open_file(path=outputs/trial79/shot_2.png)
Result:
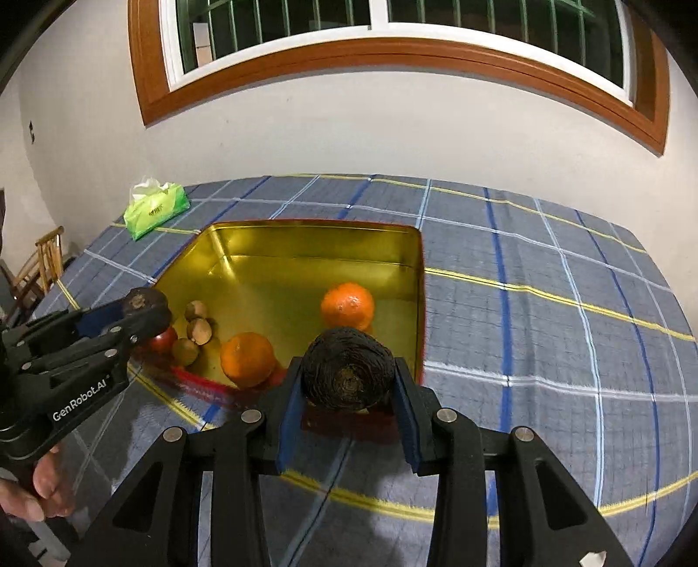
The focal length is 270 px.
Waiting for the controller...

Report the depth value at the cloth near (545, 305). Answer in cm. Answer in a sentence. The cloth near (545, 305) has a depth from the camera of 22.1 cm.
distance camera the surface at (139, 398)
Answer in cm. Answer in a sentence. Along the camera's viewing axis, the surface at (139, 398) is 17.7 cm out.
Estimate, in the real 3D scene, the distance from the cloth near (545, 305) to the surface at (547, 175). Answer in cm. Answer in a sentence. Going straight from the cloth near (545, 305) to the surface at (547, 175) covers 43.9 cm.
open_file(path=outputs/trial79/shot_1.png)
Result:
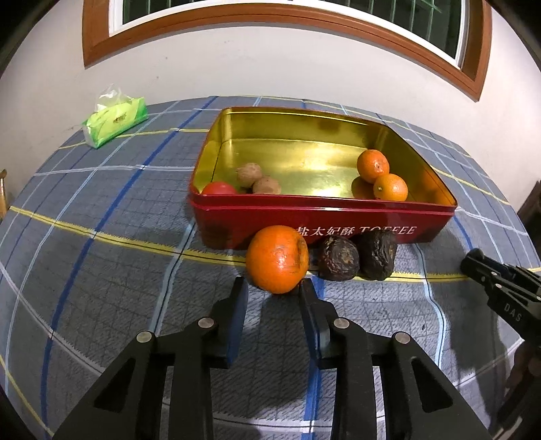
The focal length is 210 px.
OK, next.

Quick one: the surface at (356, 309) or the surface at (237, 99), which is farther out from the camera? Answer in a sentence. Comparing the surface at (237, 99) with the surface at (356, 309), the object at greater depth is the surface at (237, 99).
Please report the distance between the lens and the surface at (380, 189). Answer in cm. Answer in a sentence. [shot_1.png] The depth at the surface at (380, 189) is 18.2 cm.
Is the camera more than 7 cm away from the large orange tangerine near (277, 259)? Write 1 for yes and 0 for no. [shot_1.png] 1
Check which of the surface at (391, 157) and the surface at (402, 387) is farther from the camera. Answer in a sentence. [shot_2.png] Of the pair the surface at (391, 157) and the surface at (402, 387), the one farther out is the surface at (391, 157).
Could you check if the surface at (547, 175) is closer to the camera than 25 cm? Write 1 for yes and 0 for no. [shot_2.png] 0
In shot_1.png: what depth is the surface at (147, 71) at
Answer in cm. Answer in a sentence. Along the camera's viewing axis, the surface at (147, 71) is 43.5 cm out.
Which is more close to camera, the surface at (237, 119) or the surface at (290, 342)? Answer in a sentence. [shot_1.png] Measured from the camera, the closer of the surface at (237, 119) and the surface at (290, 342) is the surface at (290, 342).
